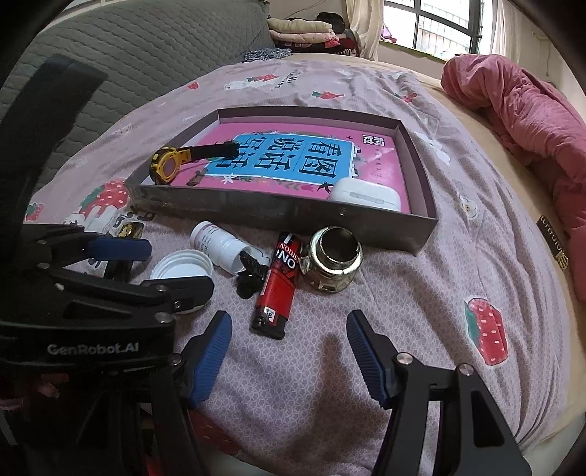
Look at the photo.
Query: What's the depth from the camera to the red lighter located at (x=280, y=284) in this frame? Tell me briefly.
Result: Maybe 14.7 centimeters.
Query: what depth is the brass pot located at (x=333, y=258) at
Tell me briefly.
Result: Its depth is about 13.5 centimeters.
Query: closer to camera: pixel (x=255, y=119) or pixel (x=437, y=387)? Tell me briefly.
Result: That's pixel (x=437, y=387).
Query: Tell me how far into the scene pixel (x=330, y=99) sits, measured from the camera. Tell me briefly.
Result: Its depth is about 38.8 centimeters.
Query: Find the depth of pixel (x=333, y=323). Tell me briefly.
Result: I'd say 14.1 centimeters.
